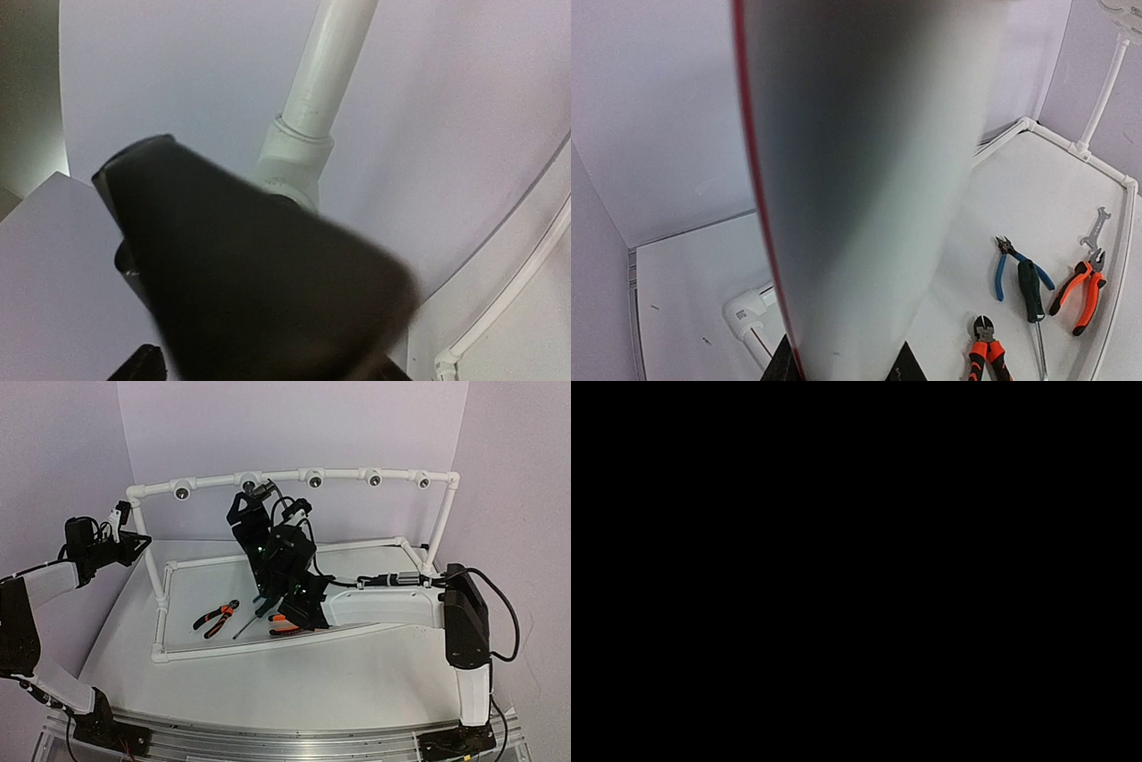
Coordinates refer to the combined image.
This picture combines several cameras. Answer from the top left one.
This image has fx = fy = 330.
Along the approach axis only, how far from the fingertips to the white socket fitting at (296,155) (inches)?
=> about 3.4 inches
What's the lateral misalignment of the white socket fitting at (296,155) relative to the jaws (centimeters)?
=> right: 1.9 centimeters
